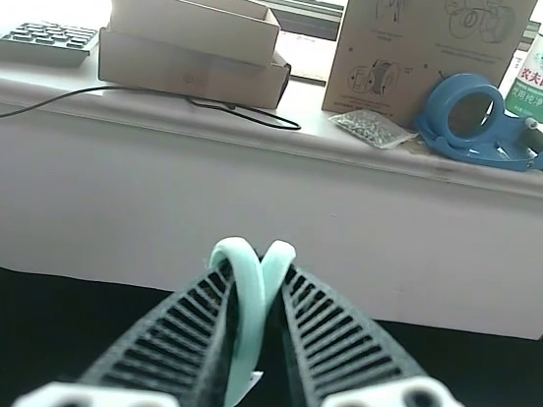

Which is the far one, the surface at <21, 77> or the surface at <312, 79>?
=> surface at <312, 79>
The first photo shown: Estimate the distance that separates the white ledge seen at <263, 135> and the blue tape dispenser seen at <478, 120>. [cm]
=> 26.0
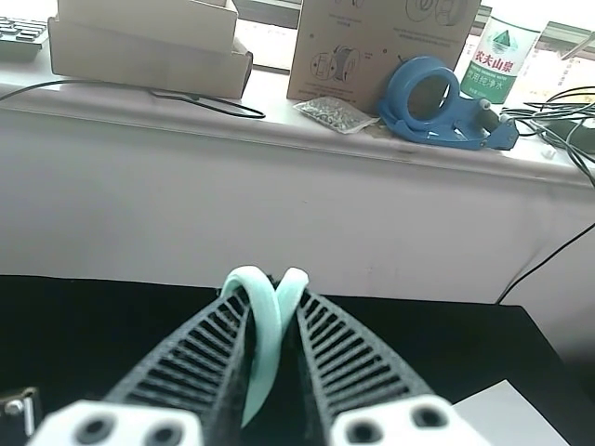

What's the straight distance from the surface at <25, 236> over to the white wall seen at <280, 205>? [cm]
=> 30.8
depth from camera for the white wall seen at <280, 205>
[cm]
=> 51.6
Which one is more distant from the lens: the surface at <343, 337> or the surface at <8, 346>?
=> surface at <8, 346>
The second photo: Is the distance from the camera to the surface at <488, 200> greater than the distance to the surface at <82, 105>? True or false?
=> true
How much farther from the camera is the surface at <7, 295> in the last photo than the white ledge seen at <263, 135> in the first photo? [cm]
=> 7.2
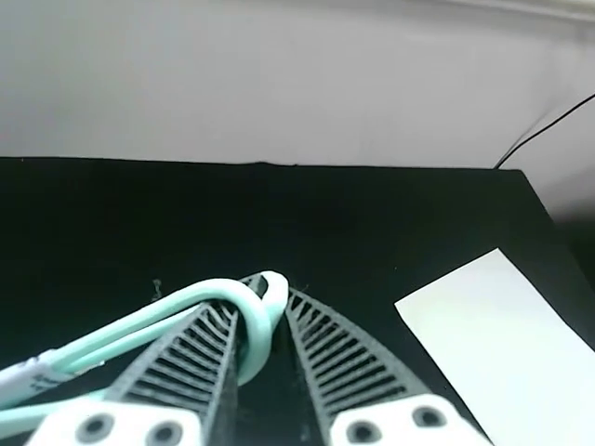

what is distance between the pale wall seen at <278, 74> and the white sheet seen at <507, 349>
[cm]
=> 40.5
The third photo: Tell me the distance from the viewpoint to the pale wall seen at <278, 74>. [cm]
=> 44.4
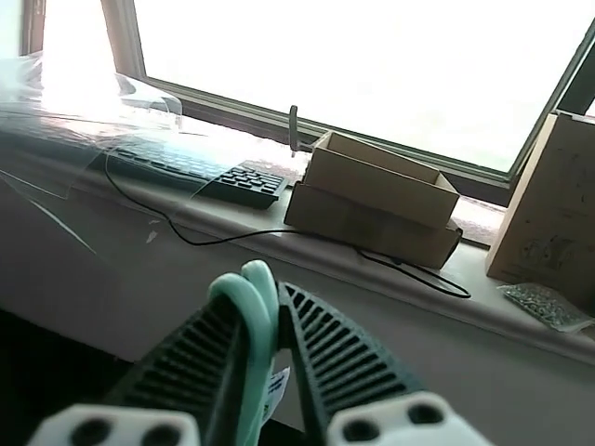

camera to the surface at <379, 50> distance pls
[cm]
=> 86.7
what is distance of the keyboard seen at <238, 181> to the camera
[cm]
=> 53.9
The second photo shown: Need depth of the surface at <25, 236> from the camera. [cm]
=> 50.5
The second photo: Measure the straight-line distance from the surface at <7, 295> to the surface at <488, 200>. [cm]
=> 63.0
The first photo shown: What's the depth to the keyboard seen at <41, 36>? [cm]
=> 48.9
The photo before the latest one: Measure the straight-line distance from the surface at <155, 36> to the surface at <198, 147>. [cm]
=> 14.9
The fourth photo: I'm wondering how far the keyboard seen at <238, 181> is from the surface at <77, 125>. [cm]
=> 25.0
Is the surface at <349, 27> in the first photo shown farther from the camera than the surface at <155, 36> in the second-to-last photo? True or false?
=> true
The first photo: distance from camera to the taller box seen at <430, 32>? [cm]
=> 47.0
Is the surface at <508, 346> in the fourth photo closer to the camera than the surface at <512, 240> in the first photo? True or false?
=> true
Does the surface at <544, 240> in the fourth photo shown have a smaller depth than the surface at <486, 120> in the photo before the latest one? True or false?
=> true
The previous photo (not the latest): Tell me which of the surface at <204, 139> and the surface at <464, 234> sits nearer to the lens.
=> surface at <204, 139>
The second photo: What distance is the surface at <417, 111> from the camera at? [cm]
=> 51.6
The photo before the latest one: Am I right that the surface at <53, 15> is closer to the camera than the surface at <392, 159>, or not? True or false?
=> true
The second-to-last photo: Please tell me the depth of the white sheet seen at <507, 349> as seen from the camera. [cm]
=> 49.1
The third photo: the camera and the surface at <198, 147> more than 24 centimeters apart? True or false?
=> true
